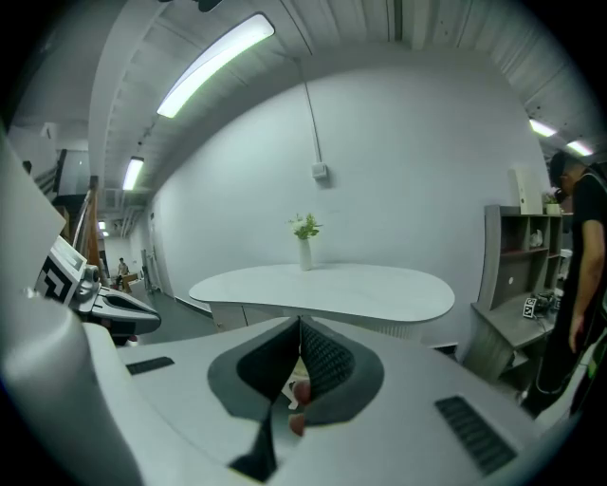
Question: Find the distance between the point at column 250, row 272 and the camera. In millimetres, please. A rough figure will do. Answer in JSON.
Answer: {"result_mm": 856}

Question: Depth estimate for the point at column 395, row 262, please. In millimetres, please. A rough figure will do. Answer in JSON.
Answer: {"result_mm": 722}

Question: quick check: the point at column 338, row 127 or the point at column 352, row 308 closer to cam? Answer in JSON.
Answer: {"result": "point at column 352, row 308"}

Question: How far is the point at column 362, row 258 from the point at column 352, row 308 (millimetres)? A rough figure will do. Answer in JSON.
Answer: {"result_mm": 491}

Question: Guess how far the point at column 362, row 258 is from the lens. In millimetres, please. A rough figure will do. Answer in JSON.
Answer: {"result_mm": 794}

